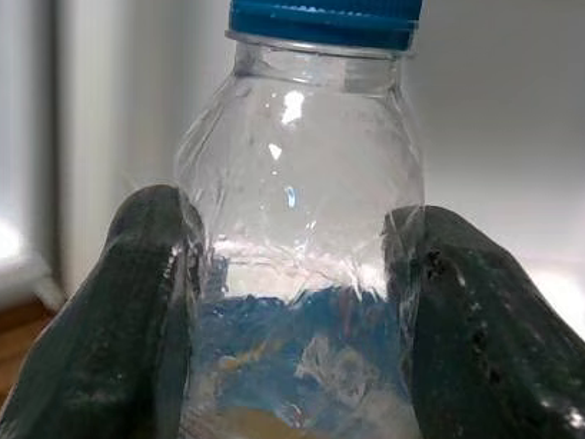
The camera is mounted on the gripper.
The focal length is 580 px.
the surface at (85,152)–the surface at (446,342) distance:
0.305 meters
camera-to-surface at (146,215) distance:
0.091 meters
the surface at (249,435) depth value:
0.091 meters
distance from camera to the surface at (85,152):
0.341 meters
the surface at (150,305) z-depth:
0.066 meters
camera range to the surface at (27,132):
0.380 meters
camera depth of the surface at (446,342):
0.079 meters
the surface at (322,315) distance from lens:
0.088 meters
